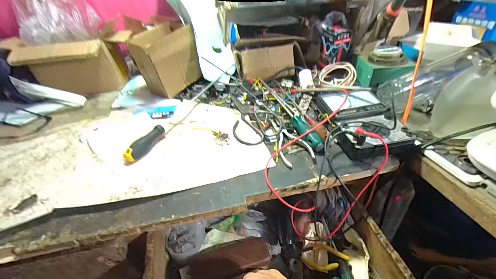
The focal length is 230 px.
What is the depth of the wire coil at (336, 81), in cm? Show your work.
Edge pixels: (318, 74), (356, 74)
Actual size parallel to the image plane ≈ 9.5 cm
Size in pixels = 356 − 318 = 38 px
Depth = focal length × actual size ÷ size in pixels = 230 × 9.5 ÷ 38 = 57.5 cm
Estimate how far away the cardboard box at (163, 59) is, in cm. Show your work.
Edge pixels: (153, 26), (180, 92)
Actual size parallel to the image plane ≈ 19.5 cm
Size in pixels = √((180 − 153)² + (92 − 26)²) = 71 px
Depth = focal length × actual size ÷ size in pixels = 230 × 19.5 ÷ 71 = 63.2 cm
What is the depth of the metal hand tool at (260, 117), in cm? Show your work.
Edge pixels: (233, 127), (283, 127)
Actual size parallel to the image plane ≈ 11.5 cm
Size in pixels = 283 − 233 = 50 px
Depth = focal length × actual size ÷ size in pixels = 230 × 11.5 ÷ 50 = 52.9 cm
